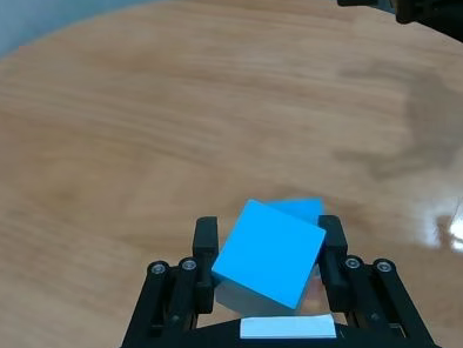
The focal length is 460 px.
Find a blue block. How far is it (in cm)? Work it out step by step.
Location: (263, 266)
Edges: (224, 246), (307, 282)
Apparent size = sqrt((307 - 224)^2 + (282 - 246)^2) = 90 px
True size: about 2.9 cm
Distance from the camera = focal length * true size / apparent size = 460 * 2.9 / 90 = 14.8 cm
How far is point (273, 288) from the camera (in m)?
0.14
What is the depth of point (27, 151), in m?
0.37
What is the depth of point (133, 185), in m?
0.34
